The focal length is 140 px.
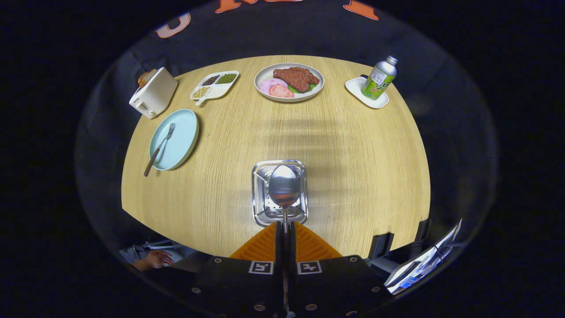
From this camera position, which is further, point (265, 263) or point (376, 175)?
point (376, 175)

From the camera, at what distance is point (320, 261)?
0.214 feet

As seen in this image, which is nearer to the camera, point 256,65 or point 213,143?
point 213,143

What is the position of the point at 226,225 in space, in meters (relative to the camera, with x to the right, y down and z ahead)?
(-0.132, 0.153, 0.271)

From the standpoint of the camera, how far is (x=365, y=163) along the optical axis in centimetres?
29.5

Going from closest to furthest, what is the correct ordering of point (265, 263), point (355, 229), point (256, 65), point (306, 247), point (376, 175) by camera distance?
point (265, 263), point (306, 247), point (355, 229), point (376, 175), point (256, 65)

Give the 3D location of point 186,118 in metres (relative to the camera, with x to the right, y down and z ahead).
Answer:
(-0.303, -0.160, 0.340)

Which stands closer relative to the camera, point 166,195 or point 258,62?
point 166,195

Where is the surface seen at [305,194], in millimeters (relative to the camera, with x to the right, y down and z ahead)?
(37, 68, 279)

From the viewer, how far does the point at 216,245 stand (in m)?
0.26

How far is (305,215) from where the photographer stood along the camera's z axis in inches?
10.61

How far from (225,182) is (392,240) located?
42.2 cm

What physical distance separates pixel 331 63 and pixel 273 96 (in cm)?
33.8

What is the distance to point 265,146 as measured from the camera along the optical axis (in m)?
0.32

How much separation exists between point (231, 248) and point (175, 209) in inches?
7.51

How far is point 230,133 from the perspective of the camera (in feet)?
1.08

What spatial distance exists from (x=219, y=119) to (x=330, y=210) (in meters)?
0.38

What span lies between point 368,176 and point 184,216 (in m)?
0.46

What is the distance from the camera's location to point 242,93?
14.53 inches

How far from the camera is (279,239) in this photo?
0.10 metres

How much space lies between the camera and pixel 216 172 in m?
0.30

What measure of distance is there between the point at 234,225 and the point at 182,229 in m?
0.17

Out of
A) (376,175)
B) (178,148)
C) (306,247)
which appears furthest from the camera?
(178,148)
